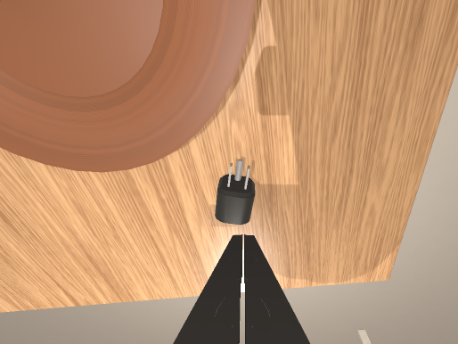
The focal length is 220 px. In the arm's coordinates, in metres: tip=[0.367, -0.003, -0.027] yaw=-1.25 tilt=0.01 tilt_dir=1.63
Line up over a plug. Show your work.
Plug: at (235, 197)
Going straight down, the gripper lands at: (244, 204)
Offset right in the image ≈ -0.005 m
Offset up in the image ≈ 0.006 m
Image right, in the arm's axes = (cos(yaw), sin(yaw)) = (cos(-1.25), sin(-1.25)) = (0.315, -0.949)
Image up, in the arm's axes = (-sin(yaw), cos(yaw)) = (0.949, 0.315)
Move = offset right × image right + offset up × image up = -0.005 × (0.315, -0.949) + 0.006 × (0.949, 0.315) = (0.004, 0.007) m
New position = tip + move = (0.367, -0.003) + (0.004, 0.007) = (0.371, 0.004) m
Distance to move = √(0.004² + 0.007²) = 0.008 m
Lined up before moving (within 0.02 m)? 0.008 < 0.02, so yes
